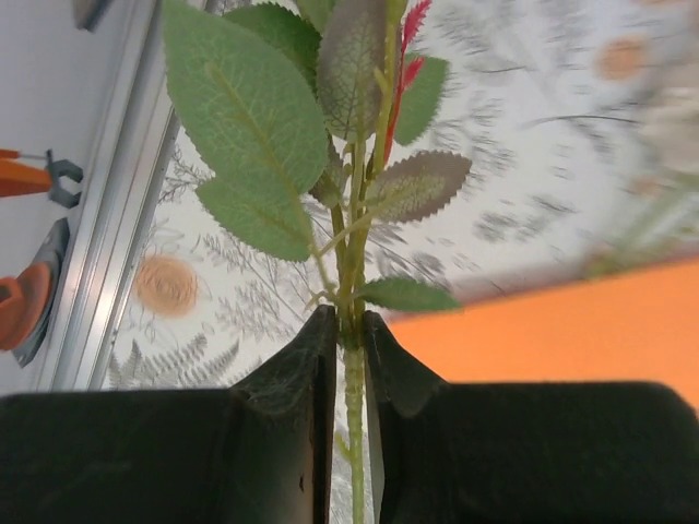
- Work out how far the spot at pixel column 596, row 93 is from the camera's viewpoint. I need it in cm.
- Somewhere near 21.3 cm.
- Say the depth of the spot at pixel column 261, row 317. I need it in cm.
- Depth: 26.2 cm.
- How far is the spot at pixel column 25, row 60 beyond the spot at pixel column 257, row 142 as seen from the camera (cm)?
- The spot at pixel column 25, row 60 is 8.6 cm farther back.
- Is the spot at pixel column 289, row 283 nearer than 50 cm to the camera or not? Reply YES or NO.
- YES
- Is the spot at pixel column 128, row 32 more than 51 cm from where the picture was taken? Reply YES or NO.
- NO
- Say the depth of the spot at pixel column 533, row 206. I need it in cm.
- I'd say 23.3 cm.
- Distance of the spot at pixel column 257, row 142 relative to the spot at pixel column 289, row 283 (cm)?
- Around 14.9 cm, point to point.
